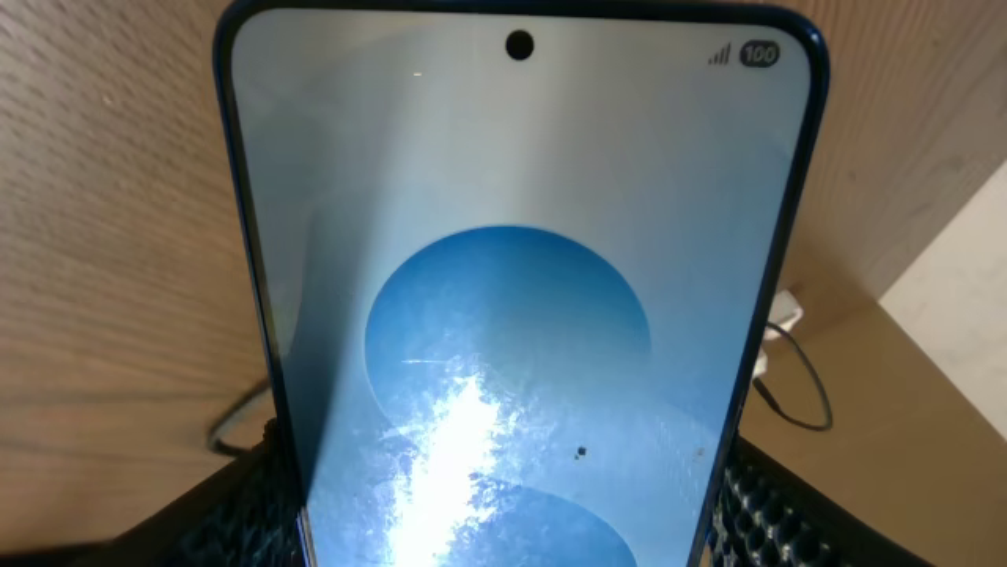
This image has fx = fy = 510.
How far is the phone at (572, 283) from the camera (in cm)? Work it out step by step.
True size: about 7.7 cm
Edge pixels: (254, 283), (774, 283)
Size in pixels = 774 - 254 = 520 px
Distance = focal length * true size / size in pixels = 510 * 7.7 / 520 = 7.6 cm
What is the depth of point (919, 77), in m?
0.257
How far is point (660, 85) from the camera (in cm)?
6.4
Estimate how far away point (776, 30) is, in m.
0.061
